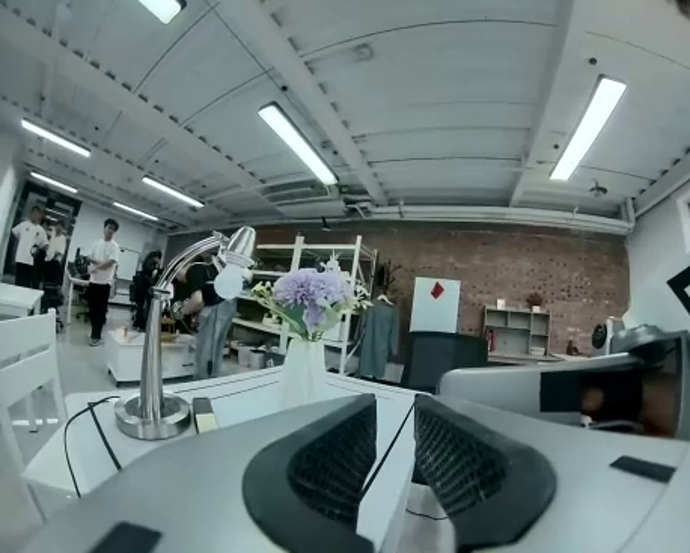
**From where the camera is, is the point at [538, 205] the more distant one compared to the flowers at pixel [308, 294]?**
yep

